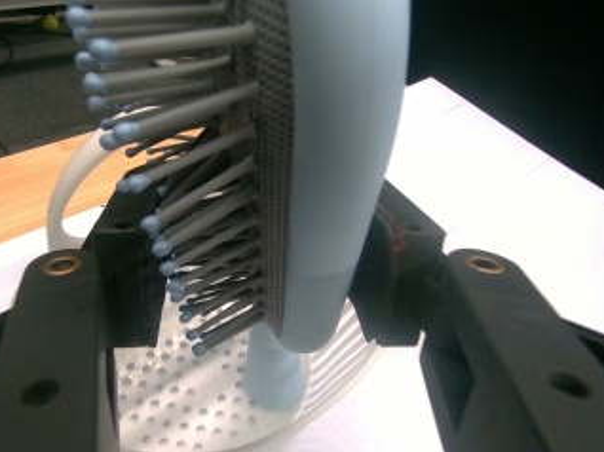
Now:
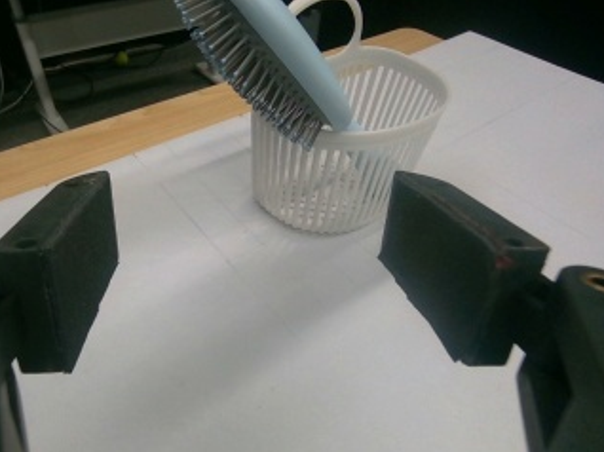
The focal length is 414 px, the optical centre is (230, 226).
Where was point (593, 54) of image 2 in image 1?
[563, 115]
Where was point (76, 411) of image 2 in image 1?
out of view
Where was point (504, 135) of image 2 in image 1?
hidden
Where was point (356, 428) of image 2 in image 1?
out of view
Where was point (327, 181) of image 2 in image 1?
out of view
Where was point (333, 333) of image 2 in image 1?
out of view
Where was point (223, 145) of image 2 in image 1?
hidden
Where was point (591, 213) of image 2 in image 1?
hidden
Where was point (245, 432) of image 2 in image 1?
out of view
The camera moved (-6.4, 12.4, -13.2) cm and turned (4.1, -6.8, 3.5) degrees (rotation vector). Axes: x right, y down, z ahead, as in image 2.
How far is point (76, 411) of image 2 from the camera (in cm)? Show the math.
Same point in image 1: out of view, so can't triangulate
Depth by eye ≈ 21.7 cm
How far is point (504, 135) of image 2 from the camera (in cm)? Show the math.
Same point in image 1: hidden, so can't triangulate
Depth by eye ≈ 41.2 cm
